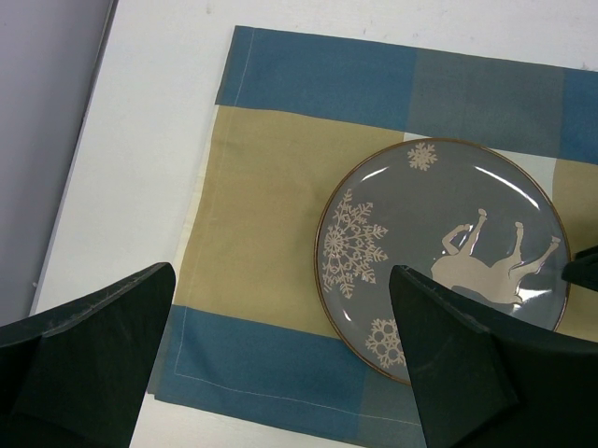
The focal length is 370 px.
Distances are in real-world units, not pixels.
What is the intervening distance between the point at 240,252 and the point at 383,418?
0.189 m

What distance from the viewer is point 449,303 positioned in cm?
9.9

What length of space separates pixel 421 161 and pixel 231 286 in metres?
0.204

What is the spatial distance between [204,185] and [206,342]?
0.471 feet

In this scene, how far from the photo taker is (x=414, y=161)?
1.065 feet

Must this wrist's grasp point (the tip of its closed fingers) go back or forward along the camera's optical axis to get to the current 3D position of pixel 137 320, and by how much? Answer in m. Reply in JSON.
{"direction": "back", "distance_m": 0.032}

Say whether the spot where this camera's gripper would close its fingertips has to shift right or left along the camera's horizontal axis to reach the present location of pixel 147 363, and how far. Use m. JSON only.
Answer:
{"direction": "left", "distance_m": 0.045}

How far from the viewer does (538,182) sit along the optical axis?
0.324 meters

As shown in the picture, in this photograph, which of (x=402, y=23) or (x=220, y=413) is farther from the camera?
(x=402, y=23)

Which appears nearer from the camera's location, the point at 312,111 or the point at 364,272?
the point at 364,272

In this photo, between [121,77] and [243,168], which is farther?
[121,77]

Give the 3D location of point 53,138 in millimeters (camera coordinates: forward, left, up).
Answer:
(377, 252, 95)

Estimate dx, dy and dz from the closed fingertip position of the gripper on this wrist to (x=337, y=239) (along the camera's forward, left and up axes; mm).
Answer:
(170, -42, 9)

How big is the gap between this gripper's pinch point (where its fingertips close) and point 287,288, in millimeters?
180

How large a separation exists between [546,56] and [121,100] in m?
0.418

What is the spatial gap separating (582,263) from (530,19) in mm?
252

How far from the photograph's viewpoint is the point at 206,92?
36.1 cm

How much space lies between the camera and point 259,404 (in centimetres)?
31.3

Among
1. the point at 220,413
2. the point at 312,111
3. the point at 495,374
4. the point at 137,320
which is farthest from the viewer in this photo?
the point at 312,111

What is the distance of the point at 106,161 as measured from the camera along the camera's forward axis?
1.175 feet

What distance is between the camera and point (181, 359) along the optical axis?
12.69 inches

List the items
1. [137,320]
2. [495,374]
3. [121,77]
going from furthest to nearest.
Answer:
[121,77], [137,320], [495,374]

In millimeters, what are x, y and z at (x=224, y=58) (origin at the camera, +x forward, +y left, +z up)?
(365, 71, 173)

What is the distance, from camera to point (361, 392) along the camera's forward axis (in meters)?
0.310

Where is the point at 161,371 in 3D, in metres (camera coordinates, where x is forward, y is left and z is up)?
(0.323, 0.119, -0.126)

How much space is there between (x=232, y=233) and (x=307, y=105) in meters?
0.141

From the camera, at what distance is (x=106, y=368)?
0.321 ft
